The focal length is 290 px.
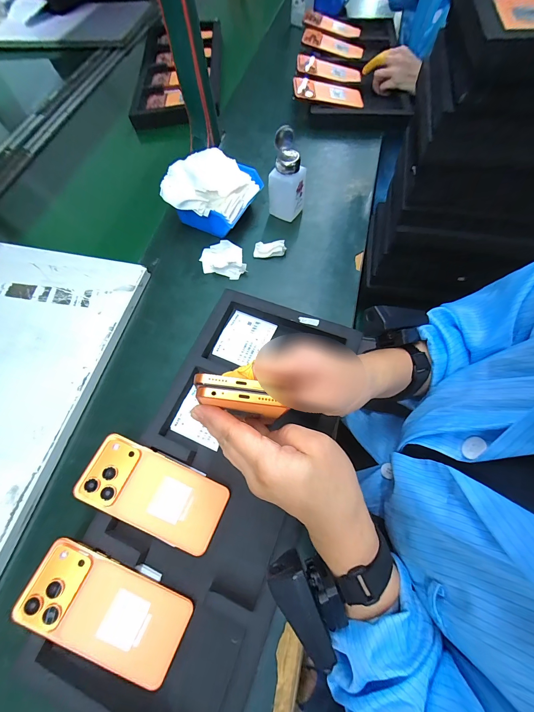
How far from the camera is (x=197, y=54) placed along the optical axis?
49.0 cm

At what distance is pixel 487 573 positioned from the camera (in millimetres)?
190

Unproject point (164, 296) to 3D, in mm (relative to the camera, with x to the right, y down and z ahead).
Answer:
(-175, -101, 486)

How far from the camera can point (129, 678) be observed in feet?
0.912

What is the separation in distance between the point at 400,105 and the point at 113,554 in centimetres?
96.3

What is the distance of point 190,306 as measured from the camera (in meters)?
0.478

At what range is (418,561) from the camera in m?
0.232

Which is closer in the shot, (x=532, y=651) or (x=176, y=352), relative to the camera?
(x=532, y=651)

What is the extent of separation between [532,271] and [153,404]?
46.6 centimetres

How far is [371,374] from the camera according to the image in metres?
0.278

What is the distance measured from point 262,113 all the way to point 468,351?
0.685m

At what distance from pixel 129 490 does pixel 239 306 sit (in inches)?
11.16

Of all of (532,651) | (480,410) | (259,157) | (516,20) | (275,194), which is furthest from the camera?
(259,157)

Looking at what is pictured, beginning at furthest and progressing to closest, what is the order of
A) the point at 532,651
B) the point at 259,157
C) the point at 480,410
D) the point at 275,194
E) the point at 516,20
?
the point at 259,157
the point at 275,194
the point at 516,20
the point at 480,410
the point at 532,651

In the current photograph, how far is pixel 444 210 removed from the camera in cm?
43.3

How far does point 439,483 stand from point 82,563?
1.185ft

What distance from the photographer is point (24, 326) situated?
454mm

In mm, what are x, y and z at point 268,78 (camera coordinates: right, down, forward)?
(3, -614, 633)

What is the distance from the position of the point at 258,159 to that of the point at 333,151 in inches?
6.56

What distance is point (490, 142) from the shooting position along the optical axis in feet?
1.131

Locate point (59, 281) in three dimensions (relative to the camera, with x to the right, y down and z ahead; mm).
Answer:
(-351, -126, 484)

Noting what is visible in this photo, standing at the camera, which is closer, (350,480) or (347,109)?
(350,480)

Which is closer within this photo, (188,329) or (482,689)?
(482,689)
